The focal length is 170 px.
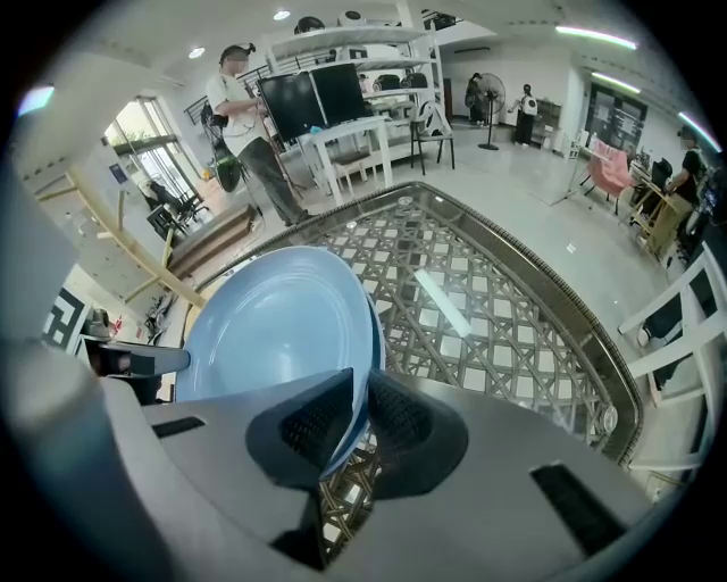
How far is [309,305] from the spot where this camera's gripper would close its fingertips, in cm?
7.2

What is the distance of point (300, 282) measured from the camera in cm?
15.9

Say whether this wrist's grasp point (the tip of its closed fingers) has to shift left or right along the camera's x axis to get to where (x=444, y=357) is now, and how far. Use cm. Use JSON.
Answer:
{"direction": "right", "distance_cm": 9.3}

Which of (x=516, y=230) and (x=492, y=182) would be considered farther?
(x=492, y=182)

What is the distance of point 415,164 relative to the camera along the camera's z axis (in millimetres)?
2038

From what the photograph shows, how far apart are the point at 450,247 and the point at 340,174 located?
2.06m

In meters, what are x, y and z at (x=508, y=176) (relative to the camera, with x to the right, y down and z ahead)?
(1.824, -1.393, 1.544)

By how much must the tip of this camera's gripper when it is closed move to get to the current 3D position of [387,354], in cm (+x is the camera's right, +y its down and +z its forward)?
(3.4, 2.1, 7.3)

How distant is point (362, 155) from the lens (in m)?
1.44

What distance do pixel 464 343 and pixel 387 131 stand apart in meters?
3.36

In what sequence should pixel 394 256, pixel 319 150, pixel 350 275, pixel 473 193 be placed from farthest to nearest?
pixel 473 193, pixel 319 150, pixel 394 256, pixel 350 275

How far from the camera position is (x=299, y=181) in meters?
2.43

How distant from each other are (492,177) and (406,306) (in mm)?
2420

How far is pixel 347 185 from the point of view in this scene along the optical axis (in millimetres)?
1938

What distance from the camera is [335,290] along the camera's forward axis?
144 millimetres

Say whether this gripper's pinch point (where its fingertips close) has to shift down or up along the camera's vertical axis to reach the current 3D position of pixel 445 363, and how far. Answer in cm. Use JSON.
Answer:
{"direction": "down", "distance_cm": 2.7}

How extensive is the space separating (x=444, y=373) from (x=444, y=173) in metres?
2.35

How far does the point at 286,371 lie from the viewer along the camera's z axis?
0.459 feet

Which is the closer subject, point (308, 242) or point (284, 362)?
point (284, 362)

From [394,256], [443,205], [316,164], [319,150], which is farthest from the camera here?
[316,164]

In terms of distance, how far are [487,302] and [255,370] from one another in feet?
0.90

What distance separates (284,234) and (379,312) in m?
0.27

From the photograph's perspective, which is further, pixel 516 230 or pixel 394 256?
pixel 516 230

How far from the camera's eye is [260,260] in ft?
0.54

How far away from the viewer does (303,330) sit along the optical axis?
0.15 metres

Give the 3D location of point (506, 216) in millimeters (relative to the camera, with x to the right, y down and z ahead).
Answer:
(1212, -602, 1147)

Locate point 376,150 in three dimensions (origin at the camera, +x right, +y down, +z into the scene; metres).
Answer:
(0.189, -1.988, 2.100)
